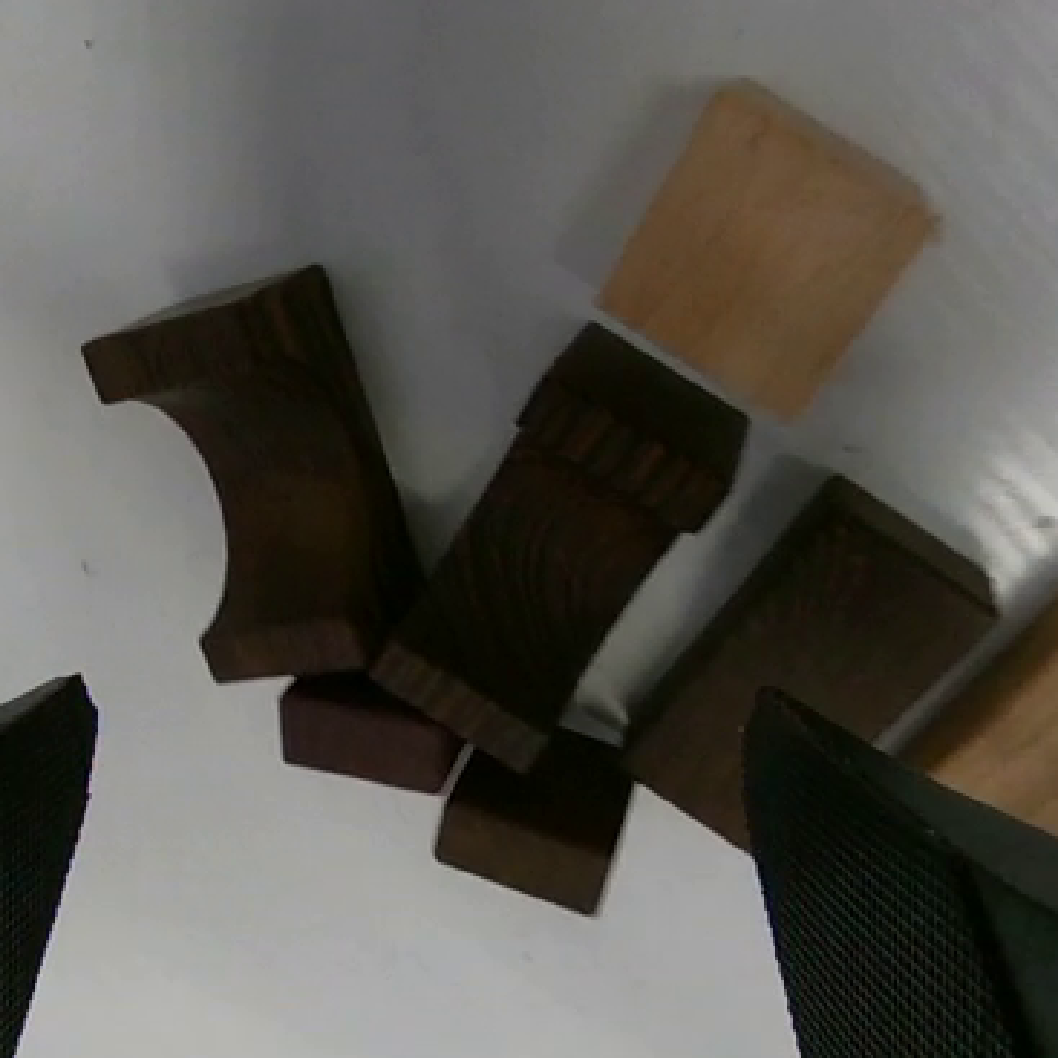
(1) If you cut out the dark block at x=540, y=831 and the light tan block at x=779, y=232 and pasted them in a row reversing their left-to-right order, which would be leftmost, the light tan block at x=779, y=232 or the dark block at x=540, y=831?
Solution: the light tan block
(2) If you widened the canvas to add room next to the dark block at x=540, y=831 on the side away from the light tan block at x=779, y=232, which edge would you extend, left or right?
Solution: left
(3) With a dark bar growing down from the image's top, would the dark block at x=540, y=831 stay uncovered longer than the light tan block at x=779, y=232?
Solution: yes
